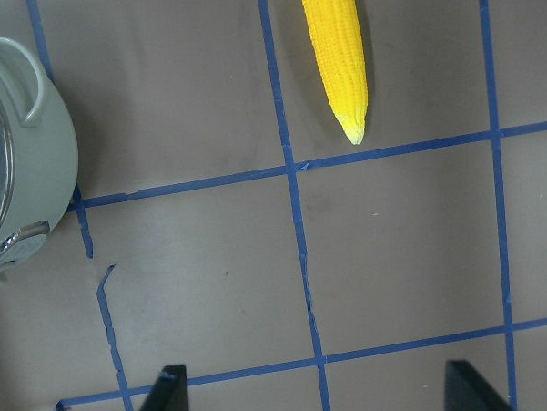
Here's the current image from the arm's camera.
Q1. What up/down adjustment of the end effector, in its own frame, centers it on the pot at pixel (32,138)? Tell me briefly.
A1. I'd say 10.6 cm up.

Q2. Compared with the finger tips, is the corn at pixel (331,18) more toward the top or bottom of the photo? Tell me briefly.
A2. The corn at pixel (331,18) is nearer the top of the photo than the finger tips.

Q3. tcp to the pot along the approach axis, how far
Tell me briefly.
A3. About 21.3 cm.

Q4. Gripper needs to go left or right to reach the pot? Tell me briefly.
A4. Hmm, left.

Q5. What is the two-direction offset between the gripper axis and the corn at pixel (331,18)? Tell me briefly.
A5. Go 3.4 cm right and 22.7 cm up.

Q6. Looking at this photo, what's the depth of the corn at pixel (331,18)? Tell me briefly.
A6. Close to 41.2 cm.

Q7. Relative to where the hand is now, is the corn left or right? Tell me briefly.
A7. Right, no doubt.

